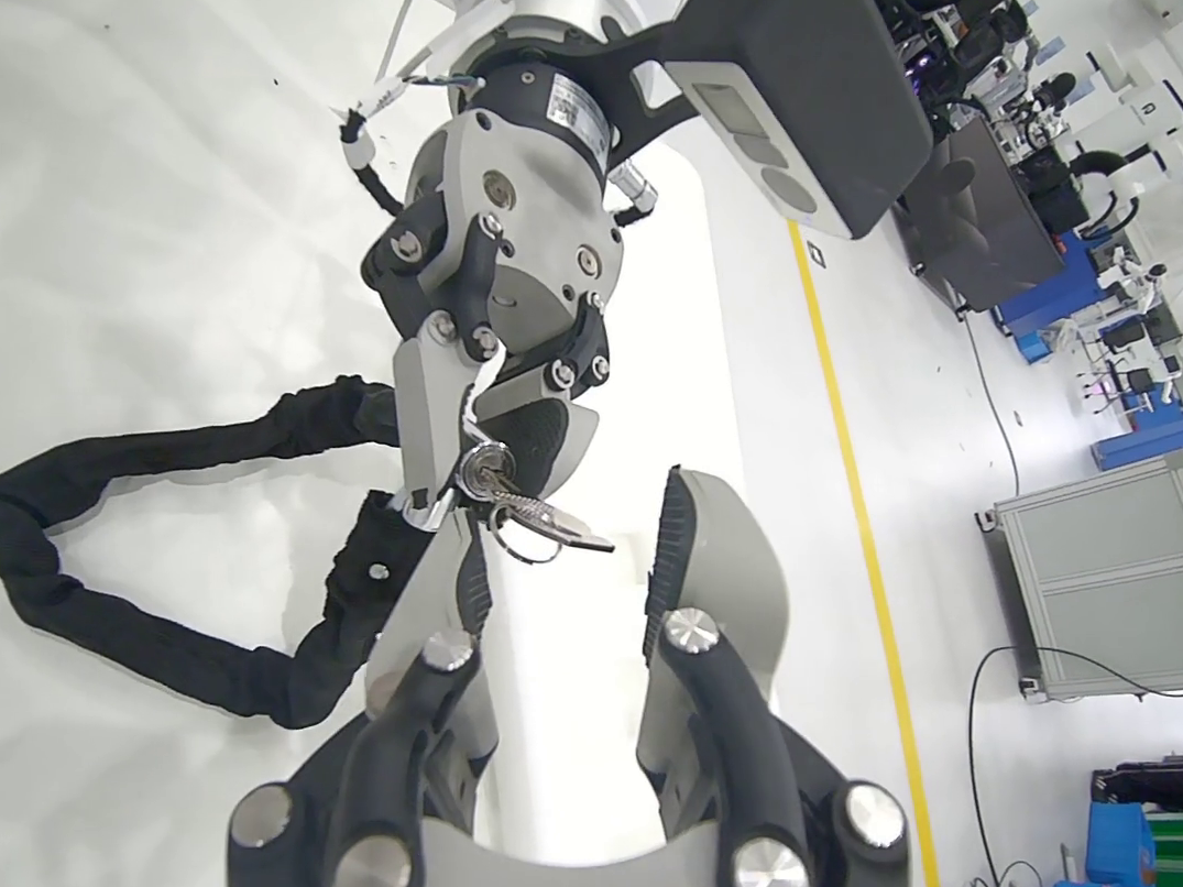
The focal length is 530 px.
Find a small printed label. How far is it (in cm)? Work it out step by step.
Position in the image: (571, 106)
Endpoints: (550, 89), (609, 144)
Apparent size = √((609 - 550)² + (144 - 89)²) = 81 px
True size ≈ 2.6 cm
Distance from the camera = focal length × true size / apparent size = 530 × 2.6 / 81 = 17.0 cm
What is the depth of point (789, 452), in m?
1.757
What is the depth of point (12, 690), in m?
0.205
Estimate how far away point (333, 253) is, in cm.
33.1
